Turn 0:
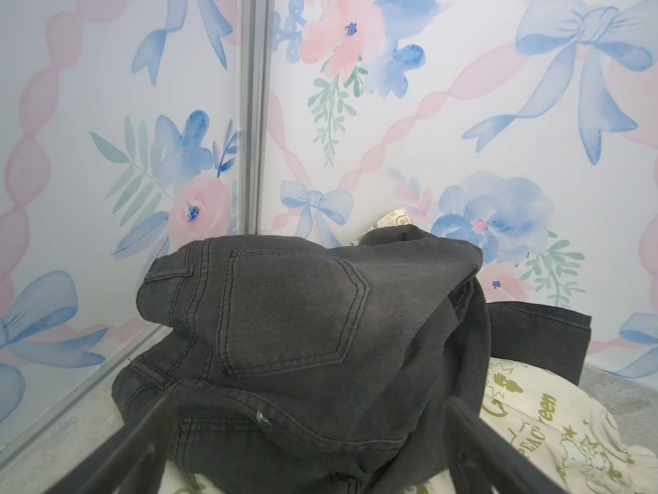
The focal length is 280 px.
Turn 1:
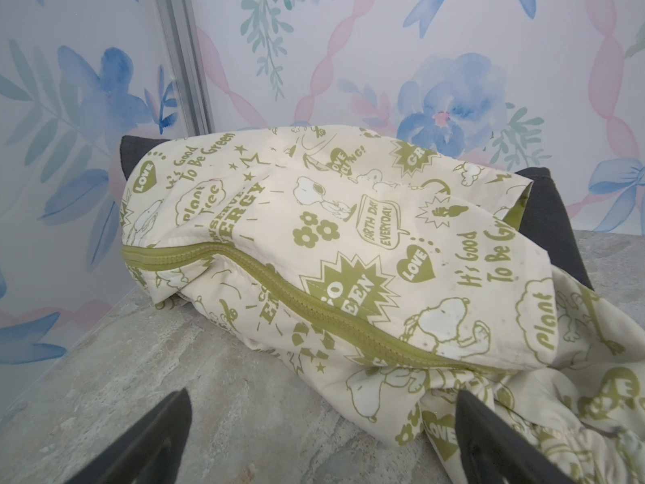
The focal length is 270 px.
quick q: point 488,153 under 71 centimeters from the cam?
Yes.

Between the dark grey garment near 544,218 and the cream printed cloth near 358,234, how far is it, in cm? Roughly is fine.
19 centimeters.

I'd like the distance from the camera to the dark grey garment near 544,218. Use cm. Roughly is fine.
26 centimeters.

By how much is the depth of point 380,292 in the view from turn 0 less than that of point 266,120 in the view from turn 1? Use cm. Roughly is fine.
24 centimeters.

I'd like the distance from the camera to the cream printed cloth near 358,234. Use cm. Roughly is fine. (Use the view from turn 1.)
20 centimeters.

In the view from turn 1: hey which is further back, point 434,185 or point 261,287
Point 434,185.

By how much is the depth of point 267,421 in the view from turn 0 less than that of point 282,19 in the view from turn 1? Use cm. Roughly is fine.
20 centimeters.

